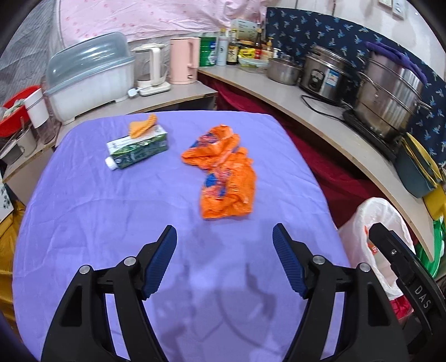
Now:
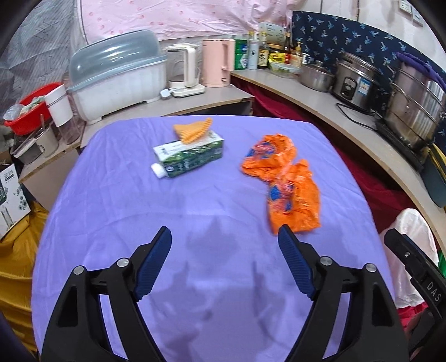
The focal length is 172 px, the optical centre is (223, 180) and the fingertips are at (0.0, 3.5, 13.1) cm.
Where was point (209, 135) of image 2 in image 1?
[155, 129]
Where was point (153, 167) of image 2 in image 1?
[106, 160]
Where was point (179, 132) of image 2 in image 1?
[130, 128]
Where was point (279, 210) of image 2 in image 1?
[212, 196]
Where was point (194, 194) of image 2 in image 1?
[137, 183]
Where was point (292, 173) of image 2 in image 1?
[230, 161]
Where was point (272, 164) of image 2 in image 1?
[208, 152]
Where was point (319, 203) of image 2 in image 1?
[254, 189]
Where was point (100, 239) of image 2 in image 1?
[63, 223]
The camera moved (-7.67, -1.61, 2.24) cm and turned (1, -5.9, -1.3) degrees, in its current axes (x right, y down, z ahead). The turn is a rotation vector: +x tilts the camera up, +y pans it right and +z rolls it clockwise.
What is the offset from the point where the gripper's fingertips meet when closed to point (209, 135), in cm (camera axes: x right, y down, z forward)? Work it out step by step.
In image 1: (155, 129)
Lens distortion: too large to triangulate
Depth by eye ≈ 31.6 cm
Right of the camera ≈ -2.7 cm
Down from the camera ≈ -8.5 cm
From the fingertips = (right, down, depth) - fingertips = (-2.7, -8.5, 31.6) - (0.0, 3.5, 13.1) = (-2.7, -12.0, 18.5) cm
Between the fingers? no
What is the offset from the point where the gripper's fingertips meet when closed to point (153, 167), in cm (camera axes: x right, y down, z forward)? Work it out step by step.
In image 1: (106, 160)
Lens distortion: too large to triangulate
Depth by eye ≈ 27.8 cm
Right of the camera ≈ -12.1 cm
Down from the camera ≈ -2.2 cm
From the fingertips = (right, down, depth) - fingertips = (-12.1, -2.2, 27.8) - (0.0, 3.5, 13.1) = (-12.1, -5.7, 14.7) cm
Between the fingers? no
